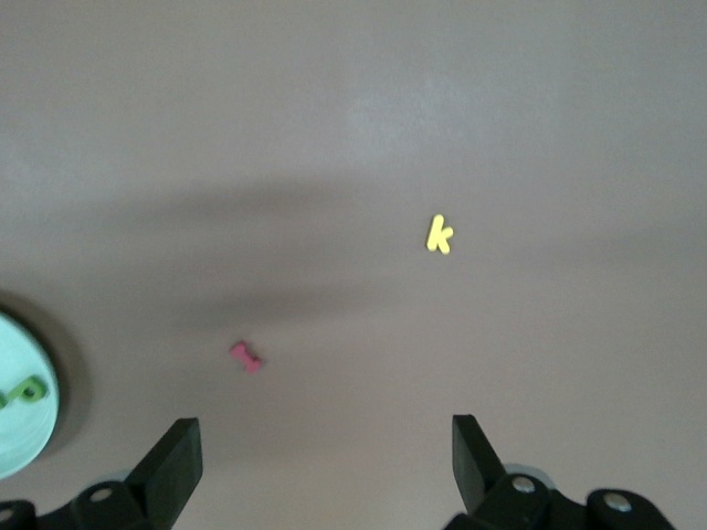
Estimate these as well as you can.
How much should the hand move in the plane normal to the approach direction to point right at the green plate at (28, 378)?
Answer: It's 0.314 m left and 0.081 m down in the gripper's frame.
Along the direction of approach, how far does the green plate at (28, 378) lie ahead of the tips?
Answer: Still 0.254 m.
